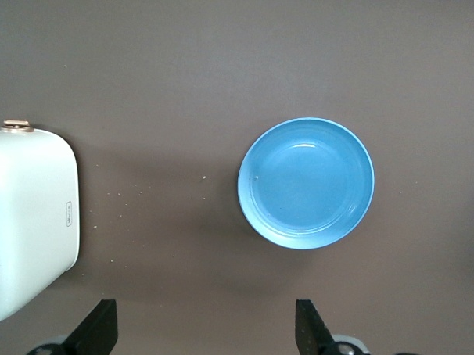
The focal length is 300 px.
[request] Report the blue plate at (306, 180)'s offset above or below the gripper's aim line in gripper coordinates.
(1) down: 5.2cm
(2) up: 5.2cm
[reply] (2)
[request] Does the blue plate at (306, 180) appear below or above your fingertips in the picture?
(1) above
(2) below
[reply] (1)
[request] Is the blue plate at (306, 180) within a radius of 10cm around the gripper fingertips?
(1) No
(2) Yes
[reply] (1)
